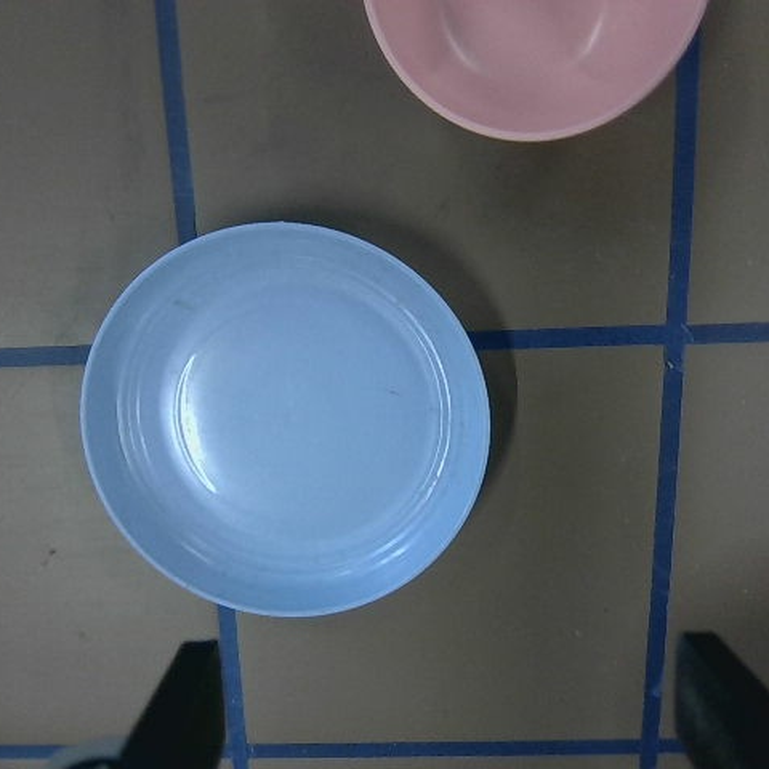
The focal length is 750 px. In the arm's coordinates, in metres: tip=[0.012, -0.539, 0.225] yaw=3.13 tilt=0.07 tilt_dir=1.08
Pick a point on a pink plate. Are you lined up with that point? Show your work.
Pink plate: pixel (523, 71)
Spot straight below the gripper: (428, 419)
Gap right in the picture ~ 0.045 m
Gap up in the picture ~ 0.165 m
Picture right, in the arm's axes = (cos(yaw), sin(yaw)) = (cos(3.13), sin(3.13)) = (-1.000, 0.012)
Picture up, in the arm's axes = (-sin(yaw), cos(yaw)) = (-0.012, -1.000)
Move = gap right * picture right + gap up * picture up = 0.045 * (-1.000, 0.012) + 0.165 * (-0.012, -1.000) = (-0.047, -0.164) m
New position = tip + move = (0.012, -0.539) + (-0.047, -0.164) = (-0.035, -0.703) m
Distance to move = sqrt((-0.047)**2 + (-0.164)**2) = 0.171 m
Lined up (within 0.02 m)? 0.171 >= 0.02, so no
